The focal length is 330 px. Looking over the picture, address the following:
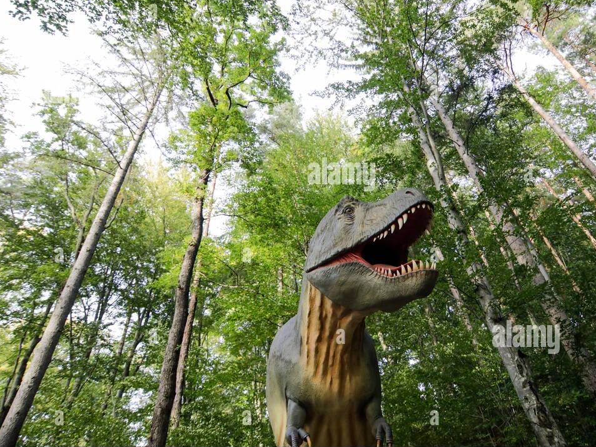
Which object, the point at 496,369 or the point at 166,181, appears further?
the point at 166,181

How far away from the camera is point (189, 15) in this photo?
768 cm

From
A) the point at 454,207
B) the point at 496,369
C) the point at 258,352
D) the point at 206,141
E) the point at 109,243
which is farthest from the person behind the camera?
the point at 109,243

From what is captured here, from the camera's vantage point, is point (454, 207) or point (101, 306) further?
point (101, 306)

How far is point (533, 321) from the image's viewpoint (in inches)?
341

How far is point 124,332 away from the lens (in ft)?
57.6

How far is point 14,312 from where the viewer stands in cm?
1398

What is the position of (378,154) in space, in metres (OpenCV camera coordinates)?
(2.96, -2.51, 11.52)

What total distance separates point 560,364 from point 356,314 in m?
8.23

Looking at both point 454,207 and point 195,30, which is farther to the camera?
point 195,30

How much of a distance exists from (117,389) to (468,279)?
14138 mm

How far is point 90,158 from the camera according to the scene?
1426 cm

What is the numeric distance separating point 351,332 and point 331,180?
22.4ft

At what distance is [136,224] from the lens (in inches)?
645

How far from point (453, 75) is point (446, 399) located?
29.9 ft

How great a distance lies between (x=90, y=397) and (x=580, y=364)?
532 inches

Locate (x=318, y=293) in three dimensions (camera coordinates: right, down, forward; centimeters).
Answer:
(15, 45, 220)

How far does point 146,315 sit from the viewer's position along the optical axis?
716 inches

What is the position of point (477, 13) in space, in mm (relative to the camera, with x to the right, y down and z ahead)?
(4762, -5569, 7844)

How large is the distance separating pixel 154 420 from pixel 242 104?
25.2 feet

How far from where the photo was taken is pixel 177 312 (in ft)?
23.6

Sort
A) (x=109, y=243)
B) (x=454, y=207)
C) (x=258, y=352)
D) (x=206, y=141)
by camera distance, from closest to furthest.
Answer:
(x=454, y=207) → (x=206, y=141) → (x=258, y=352) → (x=109, y=243)

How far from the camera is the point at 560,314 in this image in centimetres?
726
